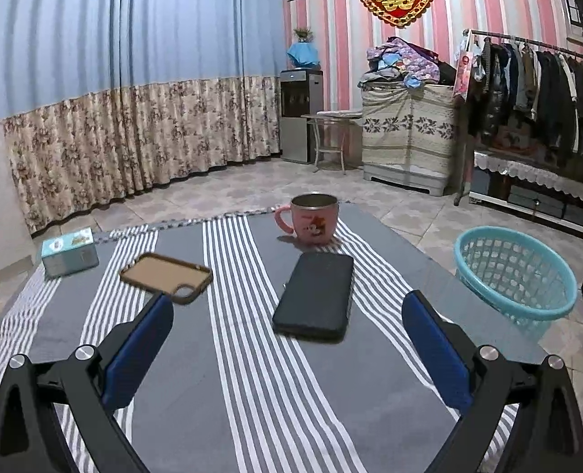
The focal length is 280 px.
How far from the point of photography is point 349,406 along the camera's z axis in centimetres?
20.7

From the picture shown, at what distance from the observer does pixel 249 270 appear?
403 millimetres

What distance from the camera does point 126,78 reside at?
5.653ft

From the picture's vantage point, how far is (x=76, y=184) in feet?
5.680

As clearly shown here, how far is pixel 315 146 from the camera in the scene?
2825mm

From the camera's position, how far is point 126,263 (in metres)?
0.414

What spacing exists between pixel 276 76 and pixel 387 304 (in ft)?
10.305

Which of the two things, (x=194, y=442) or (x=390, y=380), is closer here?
(x=194, y=442)

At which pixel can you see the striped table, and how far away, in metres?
(241, 404), 0.212 metres

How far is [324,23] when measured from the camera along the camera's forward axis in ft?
7.782

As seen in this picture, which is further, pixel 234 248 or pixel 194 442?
pixel 234 248

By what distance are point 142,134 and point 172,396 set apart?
2.403 m

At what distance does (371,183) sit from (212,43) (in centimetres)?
203.1

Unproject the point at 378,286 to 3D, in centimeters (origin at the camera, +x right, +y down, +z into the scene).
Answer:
(11.7, 6.8, 36.1)

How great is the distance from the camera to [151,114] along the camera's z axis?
6.686ft

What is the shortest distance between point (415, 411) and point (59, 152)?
8.019 feet

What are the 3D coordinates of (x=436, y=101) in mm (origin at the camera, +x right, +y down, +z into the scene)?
(1079, -976, 1687)

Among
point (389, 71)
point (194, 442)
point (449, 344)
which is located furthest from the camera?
point (389, 71)
